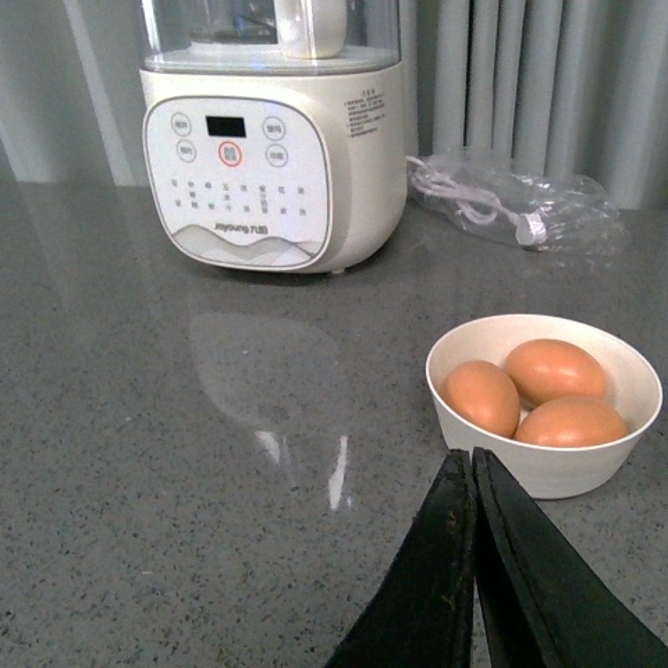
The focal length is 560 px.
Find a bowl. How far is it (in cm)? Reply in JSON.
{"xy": [547, 472], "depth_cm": 24.8}
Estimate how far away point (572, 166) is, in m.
0.655
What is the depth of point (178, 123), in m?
0.401
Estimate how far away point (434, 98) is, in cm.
62.4
